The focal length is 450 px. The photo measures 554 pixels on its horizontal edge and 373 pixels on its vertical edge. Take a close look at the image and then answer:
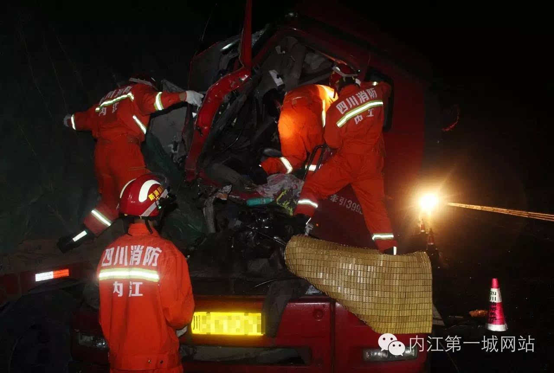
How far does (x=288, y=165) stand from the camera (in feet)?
15.6

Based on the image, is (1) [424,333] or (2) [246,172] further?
(2) [246,172]

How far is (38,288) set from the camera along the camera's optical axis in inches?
133

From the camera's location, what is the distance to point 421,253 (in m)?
2.58

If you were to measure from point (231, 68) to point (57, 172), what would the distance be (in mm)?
2136

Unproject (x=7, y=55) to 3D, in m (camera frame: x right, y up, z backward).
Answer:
(-2.35, 1.14, -3.90)

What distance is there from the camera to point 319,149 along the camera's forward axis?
4.52 meters

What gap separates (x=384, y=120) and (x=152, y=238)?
2.58 m

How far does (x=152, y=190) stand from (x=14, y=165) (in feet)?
6.24

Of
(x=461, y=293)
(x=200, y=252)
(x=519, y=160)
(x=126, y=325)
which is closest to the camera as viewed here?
(x=126, y=325)

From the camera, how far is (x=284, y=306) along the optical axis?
2627mm

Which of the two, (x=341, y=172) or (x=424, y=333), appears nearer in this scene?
(x=424, y=333)

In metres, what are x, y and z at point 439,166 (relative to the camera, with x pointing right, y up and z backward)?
(1.56, 0.19, -4.29)

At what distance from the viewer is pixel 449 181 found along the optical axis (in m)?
15.4

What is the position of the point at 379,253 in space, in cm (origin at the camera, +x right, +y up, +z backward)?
(58, -38, -253)

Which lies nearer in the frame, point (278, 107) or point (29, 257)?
point (29, 257)

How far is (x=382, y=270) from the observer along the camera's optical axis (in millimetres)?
2447

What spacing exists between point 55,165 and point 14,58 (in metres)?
1.01

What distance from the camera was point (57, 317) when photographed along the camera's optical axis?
10.7ft

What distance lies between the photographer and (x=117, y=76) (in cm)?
529

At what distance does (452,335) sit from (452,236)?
5.68 m

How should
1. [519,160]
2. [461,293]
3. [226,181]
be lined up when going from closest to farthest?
[226,181]
[461,293]
[519,160]

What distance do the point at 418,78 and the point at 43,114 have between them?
140 inches
